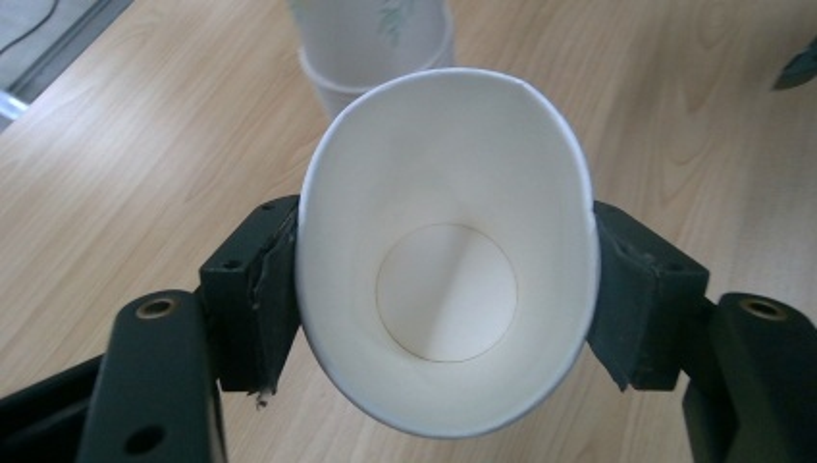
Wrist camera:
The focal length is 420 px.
> What width must the gripper clear to close on the white paper cup at (446, 259) in centimetres?
6.6 centimetres
> How far off is the white paper cup at (446, 259) from whoever took this picture in centimetres?
13.7 centimetres
